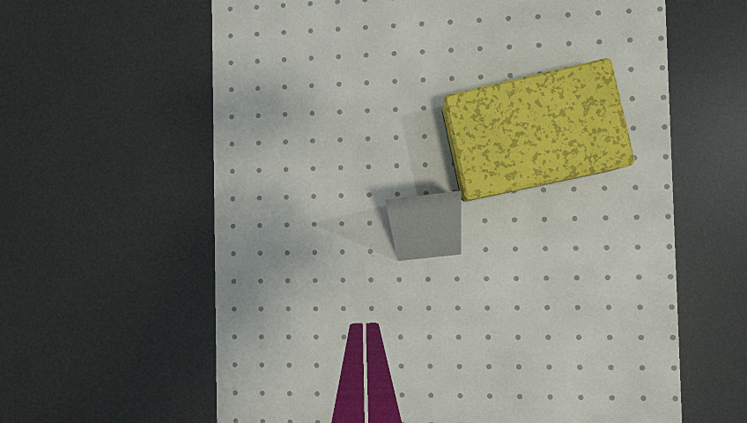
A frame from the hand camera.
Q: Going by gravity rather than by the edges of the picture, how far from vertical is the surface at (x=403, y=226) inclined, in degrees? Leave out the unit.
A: 34
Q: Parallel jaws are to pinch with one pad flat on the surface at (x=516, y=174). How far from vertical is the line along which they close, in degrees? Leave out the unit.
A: 0
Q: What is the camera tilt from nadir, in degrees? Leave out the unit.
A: 6
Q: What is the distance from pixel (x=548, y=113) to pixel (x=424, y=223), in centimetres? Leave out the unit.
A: 10
